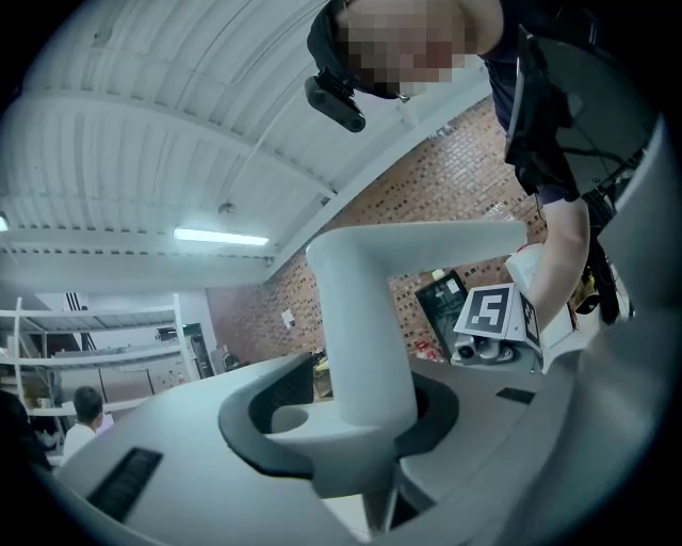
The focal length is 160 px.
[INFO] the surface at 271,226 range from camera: 257.3 cm
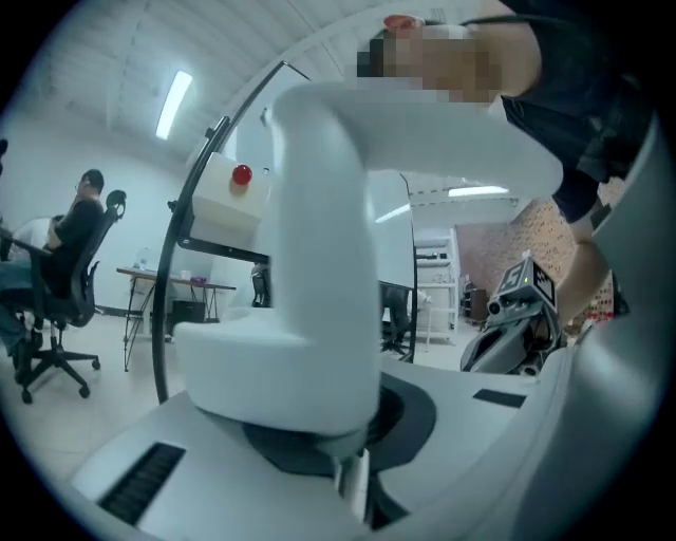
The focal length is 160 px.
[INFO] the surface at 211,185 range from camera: 18.8 cm
